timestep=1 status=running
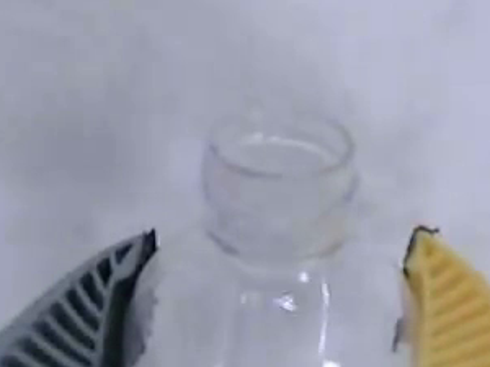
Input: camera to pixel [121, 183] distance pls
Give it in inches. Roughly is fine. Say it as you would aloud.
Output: five inches
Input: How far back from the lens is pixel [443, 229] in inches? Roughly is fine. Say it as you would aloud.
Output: six inches
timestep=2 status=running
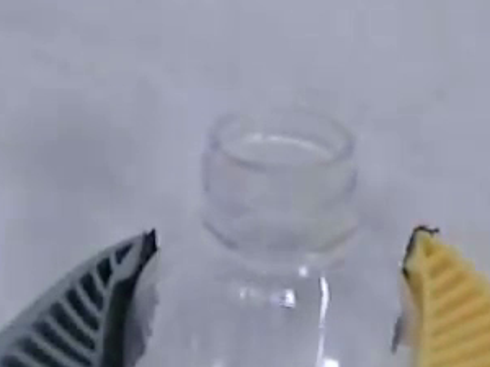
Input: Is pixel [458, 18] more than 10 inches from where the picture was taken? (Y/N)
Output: N
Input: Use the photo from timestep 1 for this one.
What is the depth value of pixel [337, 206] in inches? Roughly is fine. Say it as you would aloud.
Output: six inches
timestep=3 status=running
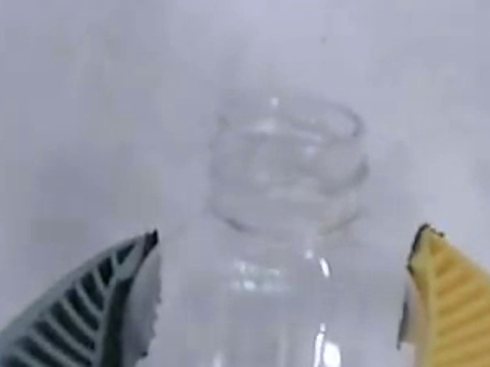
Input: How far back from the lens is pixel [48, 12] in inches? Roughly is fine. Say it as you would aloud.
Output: six inches
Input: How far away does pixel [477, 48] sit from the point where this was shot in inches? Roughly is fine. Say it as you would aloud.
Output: six inches
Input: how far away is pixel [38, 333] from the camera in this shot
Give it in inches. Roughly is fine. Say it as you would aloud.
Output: four inches
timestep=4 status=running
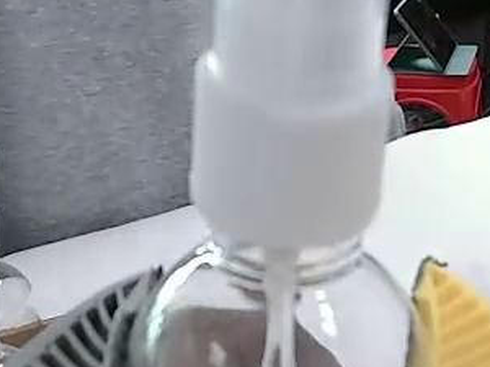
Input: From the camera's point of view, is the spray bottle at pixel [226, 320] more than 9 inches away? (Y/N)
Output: N
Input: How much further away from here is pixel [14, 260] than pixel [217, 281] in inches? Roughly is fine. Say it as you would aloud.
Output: sixteen inches
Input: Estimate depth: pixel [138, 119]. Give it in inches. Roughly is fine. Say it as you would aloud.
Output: twenty-one inches
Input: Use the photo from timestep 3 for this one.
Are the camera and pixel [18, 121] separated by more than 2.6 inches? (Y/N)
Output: Y
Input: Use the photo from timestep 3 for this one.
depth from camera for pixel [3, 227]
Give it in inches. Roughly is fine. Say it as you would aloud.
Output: six inches
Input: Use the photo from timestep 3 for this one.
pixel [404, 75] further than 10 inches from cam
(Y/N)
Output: N
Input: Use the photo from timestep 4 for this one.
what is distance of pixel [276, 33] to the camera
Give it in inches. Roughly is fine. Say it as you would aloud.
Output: three inches
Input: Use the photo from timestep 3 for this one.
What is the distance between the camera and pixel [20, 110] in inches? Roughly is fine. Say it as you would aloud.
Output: six inches
